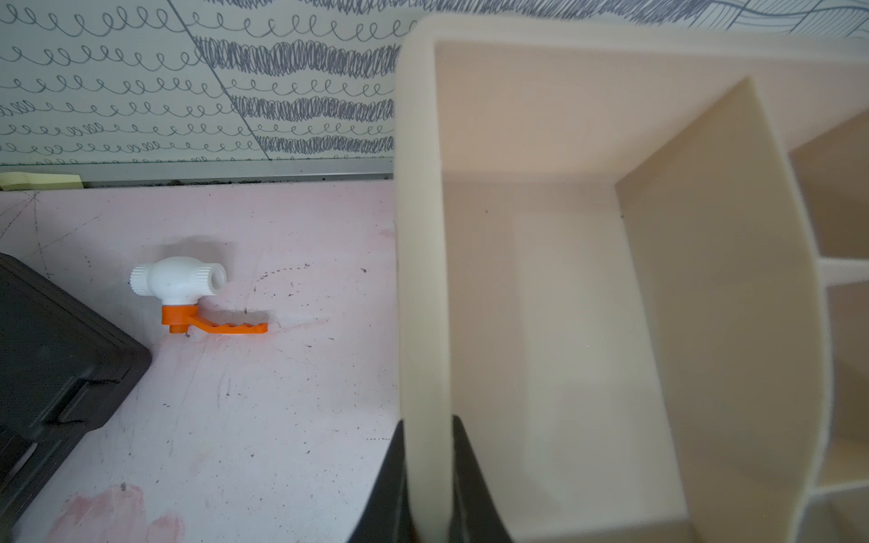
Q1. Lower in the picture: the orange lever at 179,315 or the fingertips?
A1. The fingertips are lower in the picture.

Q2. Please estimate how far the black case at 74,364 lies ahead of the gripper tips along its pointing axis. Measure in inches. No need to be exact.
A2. Something like 4 inches.

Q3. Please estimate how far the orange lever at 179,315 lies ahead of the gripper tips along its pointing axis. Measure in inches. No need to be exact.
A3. Something like 7 inches.

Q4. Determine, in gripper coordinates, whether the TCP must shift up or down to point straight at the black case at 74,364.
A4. In gripper coordinates, the vertical direction toward the black case at 74,364 is down.

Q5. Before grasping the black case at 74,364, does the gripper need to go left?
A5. Yes.

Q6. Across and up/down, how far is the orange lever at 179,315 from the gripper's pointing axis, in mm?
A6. It's 234 millimetres to the left and 82 millimetres down.

